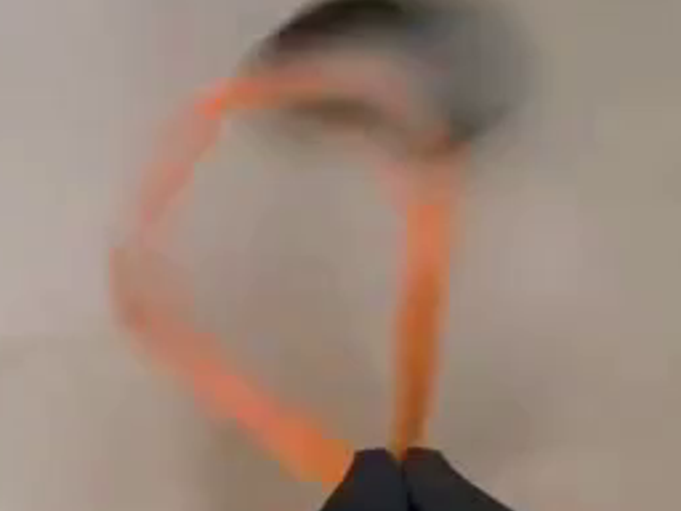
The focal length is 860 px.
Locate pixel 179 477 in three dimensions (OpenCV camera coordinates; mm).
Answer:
(-34, 48, 181)

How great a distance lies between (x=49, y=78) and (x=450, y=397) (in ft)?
0.359

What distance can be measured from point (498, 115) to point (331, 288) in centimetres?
5.2

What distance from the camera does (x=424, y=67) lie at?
0.629 ft

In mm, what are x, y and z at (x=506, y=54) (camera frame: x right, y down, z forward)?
(36, -43, 193)

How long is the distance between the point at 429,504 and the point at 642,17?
0.478ft

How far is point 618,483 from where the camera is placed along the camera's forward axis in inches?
7.32

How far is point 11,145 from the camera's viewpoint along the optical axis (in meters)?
0.185

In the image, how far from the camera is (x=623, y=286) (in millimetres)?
190

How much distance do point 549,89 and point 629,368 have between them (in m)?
0.063

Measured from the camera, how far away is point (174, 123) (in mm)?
188

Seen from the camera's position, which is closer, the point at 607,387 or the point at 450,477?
the point at 450,477

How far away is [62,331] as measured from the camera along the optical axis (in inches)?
7.17

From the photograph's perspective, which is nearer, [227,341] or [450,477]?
[450,477]

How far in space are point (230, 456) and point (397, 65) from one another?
3.60 inches

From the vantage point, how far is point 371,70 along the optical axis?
191 mm

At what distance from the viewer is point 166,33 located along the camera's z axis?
18.9cm

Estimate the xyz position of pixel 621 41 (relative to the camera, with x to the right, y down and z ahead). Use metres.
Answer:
(0.061, -0.046, 0.195)

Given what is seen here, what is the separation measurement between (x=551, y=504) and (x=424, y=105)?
9.1 cm

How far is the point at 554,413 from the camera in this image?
18.7 cm
